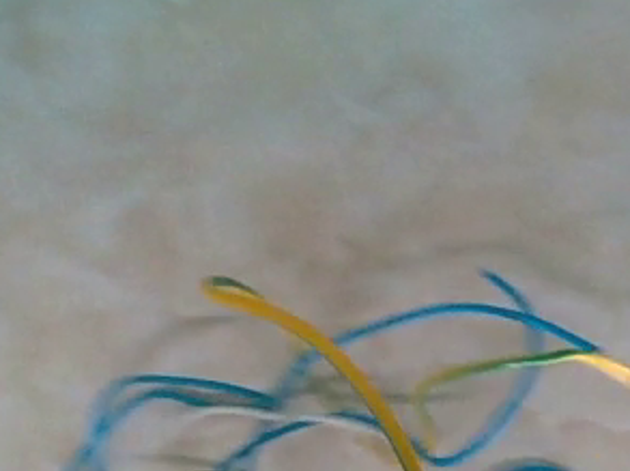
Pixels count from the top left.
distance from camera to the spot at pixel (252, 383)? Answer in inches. 8.2 inches
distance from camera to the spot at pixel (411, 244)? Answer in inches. 7.4 inches
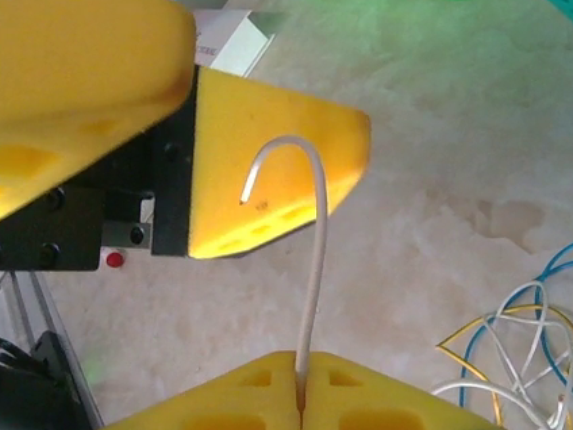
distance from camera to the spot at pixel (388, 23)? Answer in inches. 17.1 inches
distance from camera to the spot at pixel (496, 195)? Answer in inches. 11.6 inches
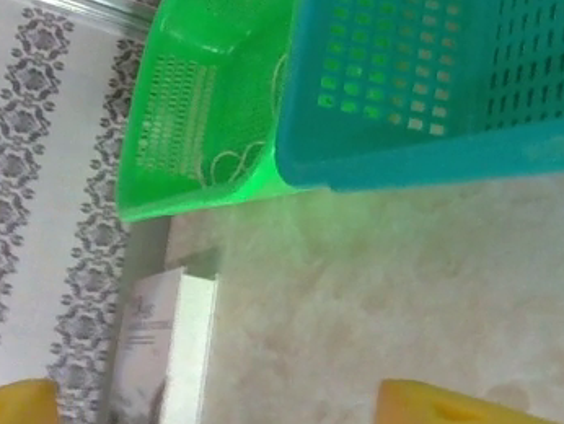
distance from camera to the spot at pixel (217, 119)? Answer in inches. 28.3 inches
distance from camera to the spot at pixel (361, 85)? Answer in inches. 14.2 inches
